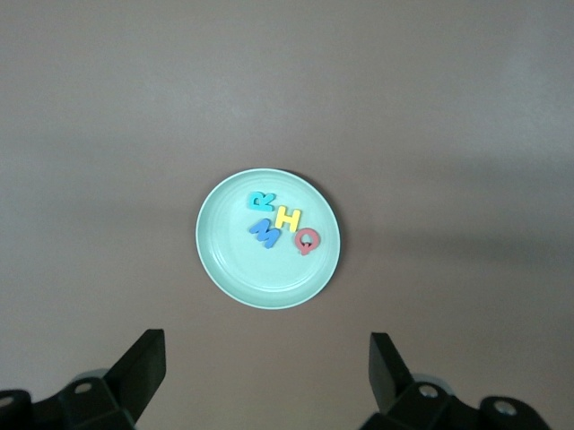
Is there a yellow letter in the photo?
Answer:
Yes, there is a yellow letter H.
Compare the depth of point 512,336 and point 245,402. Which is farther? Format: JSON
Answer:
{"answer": "point 245,402"}
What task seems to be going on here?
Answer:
A robot seems to be placing colourful letters on a plate or picking them up from it.
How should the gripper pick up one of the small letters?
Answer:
Pinch it gently by its edges.
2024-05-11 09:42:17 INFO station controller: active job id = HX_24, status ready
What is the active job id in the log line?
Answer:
HX_24
